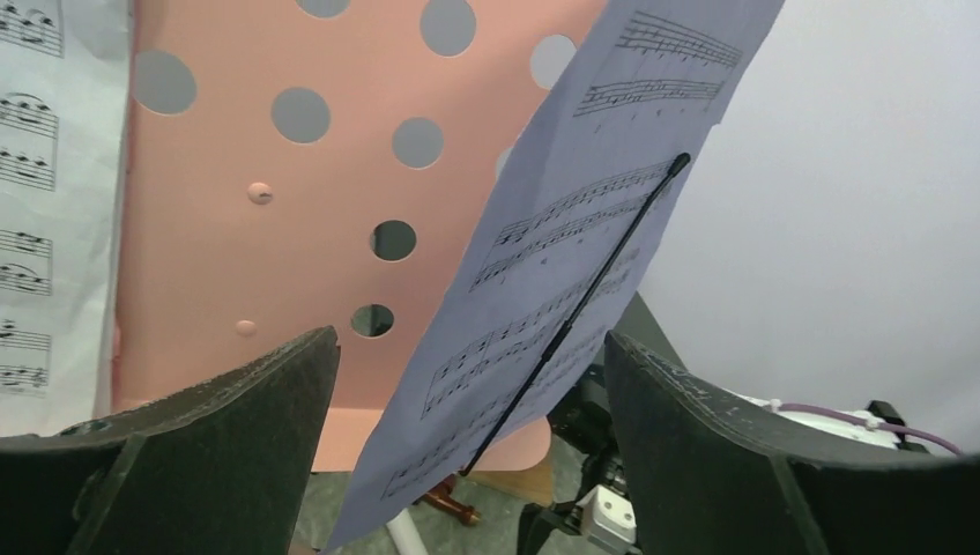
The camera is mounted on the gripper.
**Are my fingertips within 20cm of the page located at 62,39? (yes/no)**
yes

